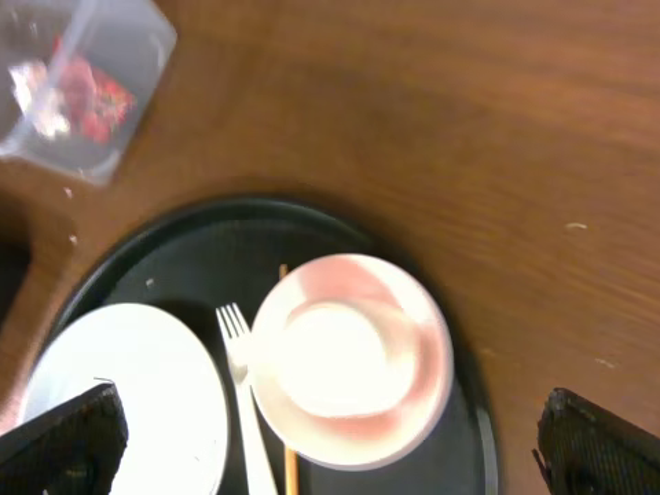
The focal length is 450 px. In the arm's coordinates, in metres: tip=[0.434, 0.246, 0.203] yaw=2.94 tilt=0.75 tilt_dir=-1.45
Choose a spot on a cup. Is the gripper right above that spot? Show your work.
Cup: at (349, 338)
Where the gripper would land: (416, 386)
Error right in the picture ~ -0.027 m
Error up in the picture ~ 0.024 m
Picture right, in the arm's axes = (cos(yaw), sin(yaw)) = (cos(2.94), sin(2.94)) = (-0.980, 0.200)
Picture up, in the arm's axes = (-sin(yaw), cos(yaw)) = (-0.200, -0.980)
Move = error right * picture right + error up * picture up = -0.027 * (-0.980, 0.200) + 0.024 * (-0.200, -0.980) = (0.022, -0.029) m
Target = tip + move = (0.434, 0.246) + (0.022, -0.029) = (0.456, 0.217) m
Distance to move = sqrt(0.022**2 + (-0.029)**2) = 0.036 m
Lined up (within 0.02 m)? 0.036 >= 0.02, so no
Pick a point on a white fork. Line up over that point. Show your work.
White fork: at (233, 323)
Where the gripper would land: (416, 386)
Error right in the picture ~ -0.140 m
Error up in the picture ~ 0.042 m
Picture right, in the arm's axes = (cos(yaw), sin(yaw)) = (cos(2.94), sin(2.94)) = (-0.980, 0.200)
Picture up, in the arm's axes = (-sin(yaw), cos(yaw)) = (-0.200, -0.980)
Move = error right * picture right + error up * picture up = -0.140 * (-0.980, 0.200) + 0.042 * (-0.200, -0.980) = (0.129, -0.069) m
Target = tip + move = (0.434, 0.246) + (0.129, -0.069) = (0.563, 0.177) m
Distance to move = sqrt(0.129**2 + (-0.069)**2) = 0.146 m
Lined up already (within 0.02 m)? 0.146 >= 0.02, so no
